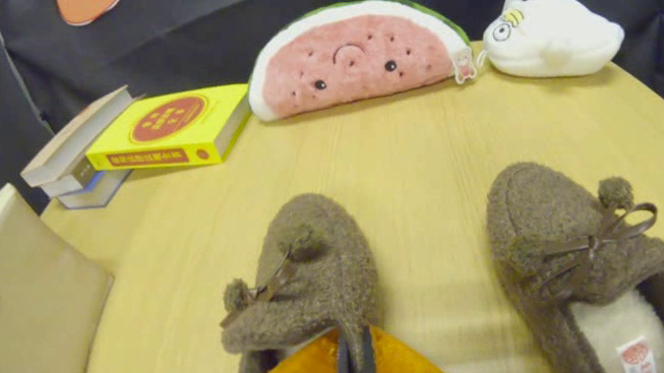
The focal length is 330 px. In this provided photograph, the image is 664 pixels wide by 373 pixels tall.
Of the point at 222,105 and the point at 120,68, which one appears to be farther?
the point at 120,68

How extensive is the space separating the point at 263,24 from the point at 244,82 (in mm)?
167

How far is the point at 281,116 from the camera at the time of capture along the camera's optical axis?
44.6cm

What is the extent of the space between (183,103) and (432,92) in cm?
38.9

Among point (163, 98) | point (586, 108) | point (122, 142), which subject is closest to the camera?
point (586, 108)

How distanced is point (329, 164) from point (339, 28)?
19.2cm

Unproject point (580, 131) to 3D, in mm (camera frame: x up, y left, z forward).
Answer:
(66, -255, 264)

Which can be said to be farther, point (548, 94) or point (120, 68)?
point (120, 68)

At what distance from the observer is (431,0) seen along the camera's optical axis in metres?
0.550

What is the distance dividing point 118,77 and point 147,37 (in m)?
0.170

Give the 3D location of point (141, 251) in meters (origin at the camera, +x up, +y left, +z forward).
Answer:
(-0.082, 0.213, 0.312)

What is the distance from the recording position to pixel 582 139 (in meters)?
0.254

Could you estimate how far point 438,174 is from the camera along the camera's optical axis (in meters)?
0.278

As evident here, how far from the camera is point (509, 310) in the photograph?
16.3 centimetres

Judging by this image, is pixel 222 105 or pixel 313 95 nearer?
pixel 313 95

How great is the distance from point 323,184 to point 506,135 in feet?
0.630

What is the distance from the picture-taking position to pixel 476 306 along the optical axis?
0.571 ft

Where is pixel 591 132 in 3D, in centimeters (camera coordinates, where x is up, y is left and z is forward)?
(6.5, -26.7, 25.7)

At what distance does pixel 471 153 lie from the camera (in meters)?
0.286

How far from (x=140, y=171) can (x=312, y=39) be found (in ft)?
1.205

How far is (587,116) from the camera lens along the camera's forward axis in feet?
0.916

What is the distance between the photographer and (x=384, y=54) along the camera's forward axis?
363 millimetres

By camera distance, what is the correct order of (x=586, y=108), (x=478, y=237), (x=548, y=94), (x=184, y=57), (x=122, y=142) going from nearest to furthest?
(x=478, y=237), (x=586, y=108), (x=548, y=94), (x=122, y=142), (x=184, y=57)
